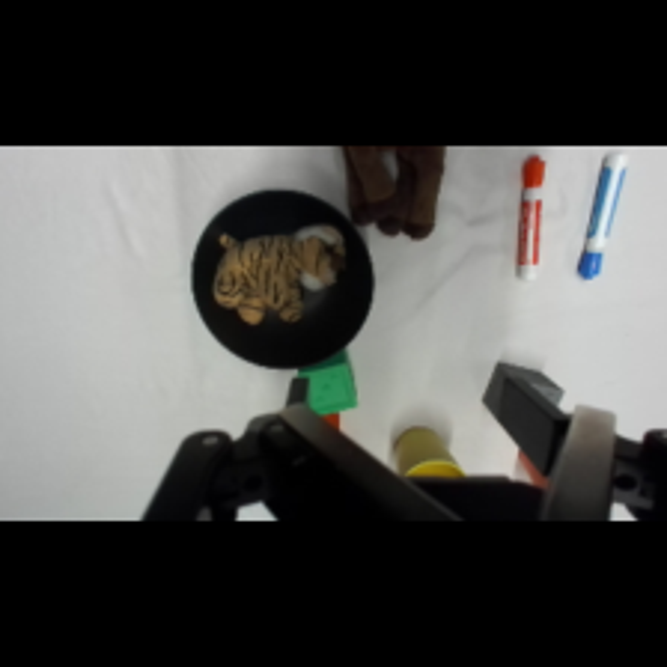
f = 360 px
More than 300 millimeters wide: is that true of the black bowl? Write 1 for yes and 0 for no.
0
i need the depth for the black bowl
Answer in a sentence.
The depth at the black bowl is 402 millimeters.
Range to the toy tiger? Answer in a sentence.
The toy tiger has a depth from the camera of 342 millimeters.
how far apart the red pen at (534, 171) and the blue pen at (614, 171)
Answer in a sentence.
Between the red pen at (534, 171) and the blue pen at (614, 171), the distance is 84 millimeters.
